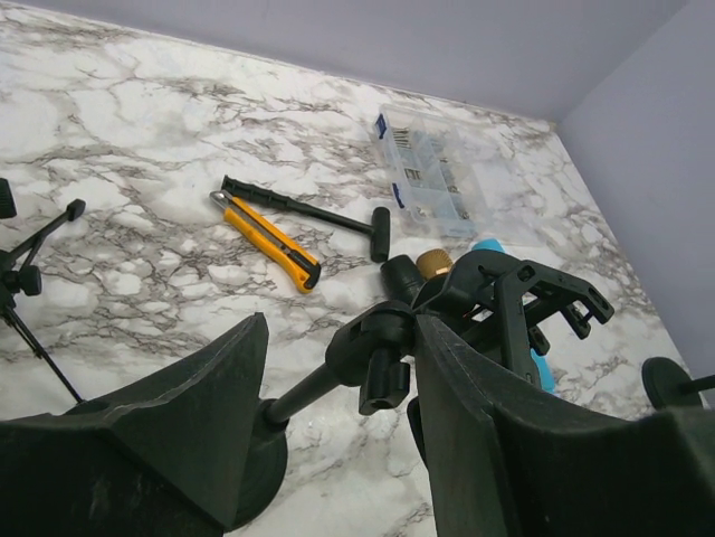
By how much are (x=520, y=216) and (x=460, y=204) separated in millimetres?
137

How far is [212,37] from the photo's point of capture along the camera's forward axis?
57.7cm

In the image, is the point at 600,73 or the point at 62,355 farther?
the point at 600,73

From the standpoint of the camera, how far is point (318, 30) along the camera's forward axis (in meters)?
0.609

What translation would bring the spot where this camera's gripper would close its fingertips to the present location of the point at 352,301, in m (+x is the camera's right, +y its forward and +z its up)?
(-0.003, 0.335, -0.012)

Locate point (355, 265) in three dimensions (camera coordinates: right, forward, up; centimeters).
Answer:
(-0.5, 51.1, 0.9)

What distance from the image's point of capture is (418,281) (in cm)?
48.8

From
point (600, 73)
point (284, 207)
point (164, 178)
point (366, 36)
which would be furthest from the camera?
point (600, 73)

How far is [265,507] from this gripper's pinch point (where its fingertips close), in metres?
0.267

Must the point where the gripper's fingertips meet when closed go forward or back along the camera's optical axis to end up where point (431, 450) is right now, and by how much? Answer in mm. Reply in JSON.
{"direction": "back", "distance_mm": 34}

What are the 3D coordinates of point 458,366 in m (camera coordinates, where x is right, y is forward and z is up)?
(0.022, 0.098, -0.021)

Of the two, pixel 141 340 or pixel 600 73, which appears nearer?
pixel 141 340

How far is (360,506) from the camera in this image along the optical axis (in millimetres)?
385

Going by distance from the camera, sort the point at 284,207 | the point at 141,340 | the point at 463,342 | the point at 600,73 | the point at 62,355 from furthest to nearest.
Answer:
the point at 600,73 → the point at 284,207 → the point at 141,340 → the point at 62,355 → the point at 463,342

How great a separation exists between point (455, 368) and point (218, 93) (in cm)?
54.9

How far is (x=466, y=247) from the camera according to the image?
61.3 cm

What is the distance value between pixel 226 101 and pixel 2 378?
1.256 feet

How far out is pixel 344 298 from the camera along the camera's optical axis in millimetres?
482

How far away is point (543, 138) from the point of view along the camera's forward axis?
0.879 m

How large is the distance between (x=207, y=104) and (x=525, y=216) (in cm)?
50.7

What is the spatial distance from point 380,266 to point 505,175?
1.167 ft

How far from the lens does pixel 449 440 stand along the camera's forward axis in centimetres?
9.5

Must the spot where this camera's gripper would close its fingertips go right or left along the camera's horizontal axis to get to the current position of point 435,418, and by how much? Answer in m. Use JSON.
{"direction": "right", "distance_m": 0.025}

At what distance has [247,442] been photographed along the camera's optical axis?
0.126m

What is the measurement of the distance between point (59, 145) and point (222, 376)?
17.16 inches

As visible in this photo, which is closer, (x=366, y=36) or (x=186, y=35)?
(x=186, y=35)

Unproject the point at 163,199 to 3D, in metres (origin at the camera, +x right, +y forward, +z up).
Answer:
(-0.200, 0.442, 0.075)
